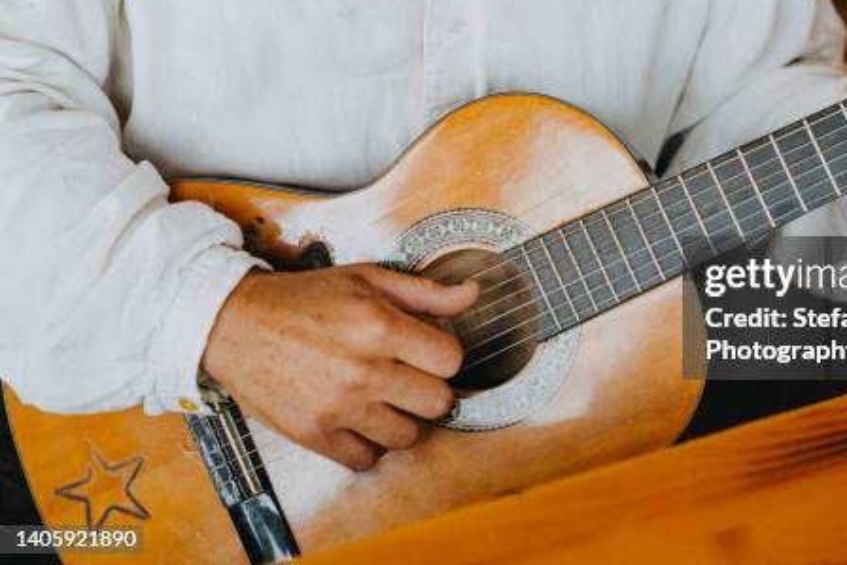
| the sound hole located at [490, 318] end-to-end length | 86 mm |
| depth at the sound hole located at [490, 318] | 1064 mm |
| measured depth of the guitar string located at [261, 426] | 1046 mm |
